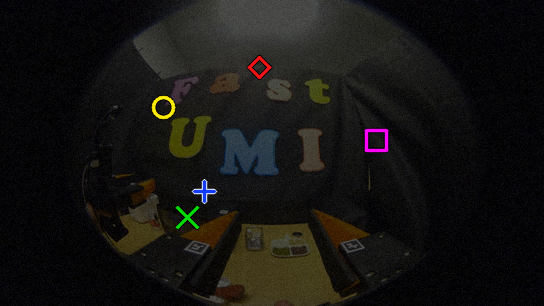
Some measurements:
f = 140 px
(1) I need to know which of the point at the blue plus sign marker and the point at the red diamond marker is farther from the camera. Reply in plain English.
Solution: The point at the red diamond marker sits farther back.
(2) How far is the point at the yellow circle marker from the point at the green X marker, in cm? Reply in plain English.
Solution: Close to 98.5 cm.
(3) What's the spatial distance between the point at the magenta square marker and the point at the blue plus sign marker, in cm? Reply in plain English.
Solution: I'd say 111.0 cm.
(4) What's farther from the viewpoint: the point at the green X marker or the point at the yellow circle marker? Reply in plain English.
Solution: My answer is the point at the yellow circle marker.
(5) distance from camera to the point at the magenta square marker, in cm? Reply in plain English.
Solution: Somewhere near 67.8 cm.
